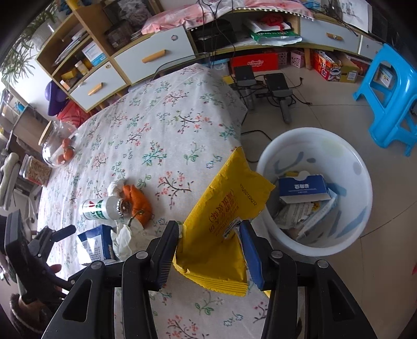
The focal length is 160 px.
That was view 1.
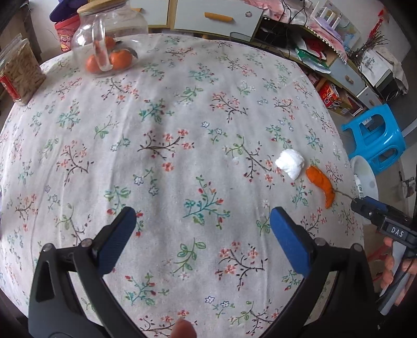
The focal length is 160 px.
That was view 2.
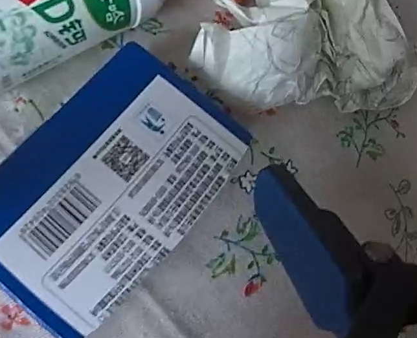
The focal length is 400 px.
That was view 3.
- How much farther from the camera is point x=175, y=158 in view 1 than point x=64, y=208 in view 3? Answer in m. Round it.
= 0.12
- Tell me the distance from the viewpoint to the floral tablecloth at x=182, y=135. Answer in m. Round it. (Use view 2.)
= 0.18
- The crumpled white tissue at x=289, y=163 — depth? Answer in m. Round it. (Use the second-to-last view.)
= 0.18
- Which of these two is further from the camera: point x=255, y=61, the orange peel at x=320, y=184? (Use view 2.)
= point x=255, y=61
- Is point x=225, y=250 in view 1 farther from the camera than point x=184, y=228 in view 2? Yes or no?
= No
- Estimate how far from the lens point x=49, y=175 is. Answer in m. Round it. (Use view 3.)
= 0.11
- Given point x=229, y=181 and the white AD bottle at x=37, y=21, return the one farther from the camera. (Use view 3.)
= point x=229, y=181
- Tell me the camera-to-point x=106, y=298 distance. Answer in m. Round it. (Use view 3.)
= 0.11
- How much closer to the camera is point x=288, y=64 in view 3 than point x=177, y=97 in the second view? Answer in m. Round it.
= 0.05
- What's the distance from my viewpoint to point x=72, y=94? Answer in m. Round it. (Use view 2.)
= 0.16
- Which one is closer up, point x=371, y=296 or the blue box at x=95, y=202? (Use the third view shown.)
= point x=371, y=296
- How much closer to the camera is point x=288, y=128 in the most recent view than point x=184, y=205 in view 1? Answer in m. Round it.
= 0.03
